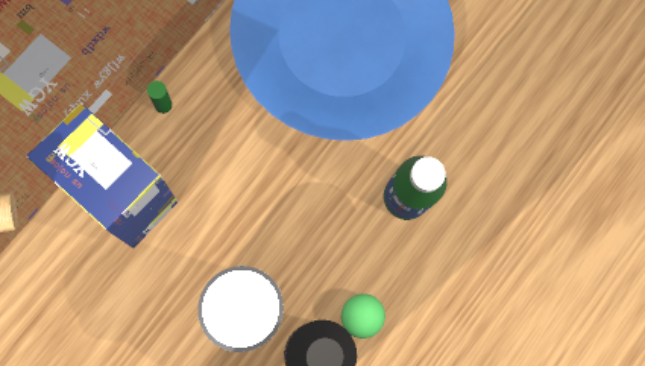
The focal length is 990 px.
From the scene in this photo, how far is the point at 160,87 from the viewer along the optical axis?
95.1cm

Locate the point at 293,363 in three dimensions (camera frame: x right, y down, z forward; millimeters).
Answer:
(-24, 152, 851)

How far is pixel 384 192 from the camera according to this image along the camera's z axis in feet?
3.275

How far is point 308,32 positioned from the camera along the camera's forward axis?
3.370 ft

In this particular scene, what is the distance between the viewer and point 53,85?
194.8 cm

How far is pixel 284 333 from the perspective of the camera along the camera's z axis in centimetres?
98.3

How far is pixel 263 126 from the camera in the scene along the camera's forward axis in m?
1.013

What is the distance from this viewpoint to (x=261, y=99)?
39.28 inches

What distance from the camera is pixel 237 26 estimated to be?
1.009 metres

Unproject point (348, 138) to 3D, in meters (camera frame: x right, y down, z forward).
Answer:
(0.026, -0.045, 0.996)

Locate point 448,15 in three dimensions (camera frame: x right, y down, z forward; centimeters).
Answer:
(13.2, -17.5, 102.2)

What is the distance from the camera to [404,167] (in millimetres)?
903
